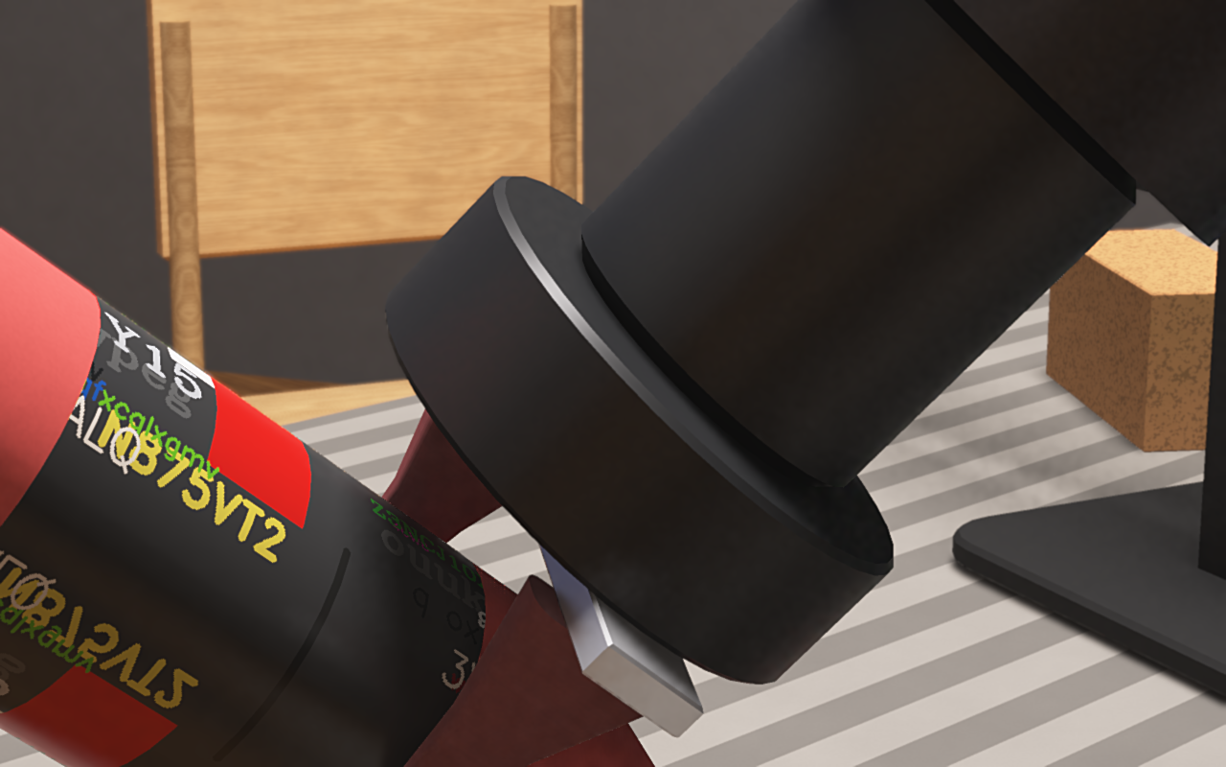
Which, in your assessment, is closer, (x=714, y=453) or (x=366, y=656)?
(x=714, y=453)

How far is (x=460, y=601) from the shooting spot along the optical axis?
0.380 meters

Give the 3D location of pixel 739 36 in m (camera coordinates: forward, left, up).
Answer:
(3.901, -0.198, 0.540)

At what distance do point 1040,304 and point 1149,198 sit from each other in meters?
2.510

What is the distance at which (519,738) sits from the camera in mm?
361

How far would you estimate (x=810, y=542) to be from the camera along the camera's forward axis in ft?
1.146

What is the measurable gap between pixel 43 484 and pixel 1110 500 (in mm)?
636

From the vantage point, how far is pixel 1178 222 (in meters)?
3.721

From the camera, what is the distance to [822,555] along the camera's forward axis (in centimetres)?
35.2

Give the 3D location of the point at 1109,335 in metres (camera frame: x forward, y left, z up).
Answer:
(1.060, -0.210, 0.020)

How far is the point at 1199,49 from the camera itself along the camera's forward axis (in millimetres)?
327

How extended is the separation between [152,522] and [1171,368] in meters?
0.731

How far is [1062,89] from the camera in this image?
327mm

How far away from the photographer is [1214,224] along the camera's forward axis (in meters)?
0.352

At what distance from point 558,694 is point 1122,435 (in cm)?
72.8

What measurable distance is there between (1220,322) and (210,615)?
21.06 inches

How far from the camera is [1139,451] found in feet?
3.367

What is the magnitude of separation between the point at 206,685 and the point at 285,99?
200.6 centimetres

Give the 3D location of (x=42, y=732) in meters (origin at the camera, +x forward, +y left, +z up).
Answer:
(0.358, 0.081, -0.050)
